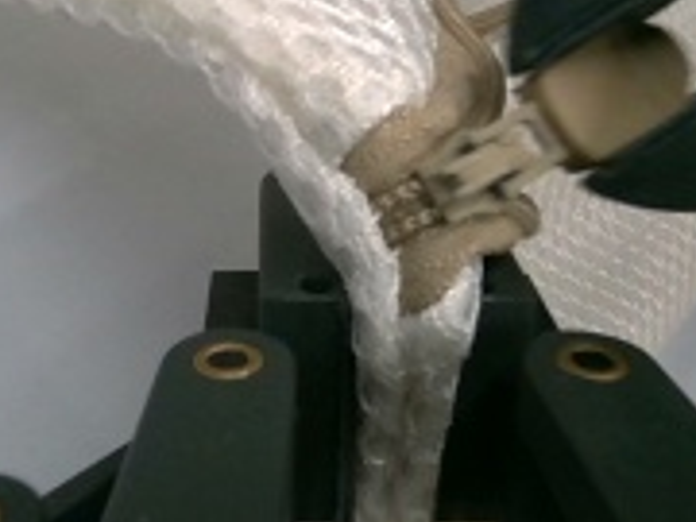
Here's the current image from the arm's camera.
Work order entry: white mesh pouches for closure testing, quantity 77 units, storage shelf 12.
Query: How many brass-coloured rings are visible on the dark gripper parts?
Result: Two
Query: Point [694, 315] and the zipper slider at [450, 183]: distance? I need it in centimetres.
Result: 12
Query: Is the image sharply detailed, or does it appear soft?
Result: The image appears soft and somewhat blurry, with little fine detail.
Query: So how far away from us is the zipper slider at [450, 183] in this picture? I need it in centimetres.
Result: 7
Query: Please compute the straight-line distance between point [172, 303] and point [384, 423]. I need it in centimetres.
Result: 5
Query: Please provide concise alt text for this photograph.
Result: Robotic gripper holding white mesh fabric beside a beige zipper
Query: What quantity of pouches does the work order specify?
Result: 77 units
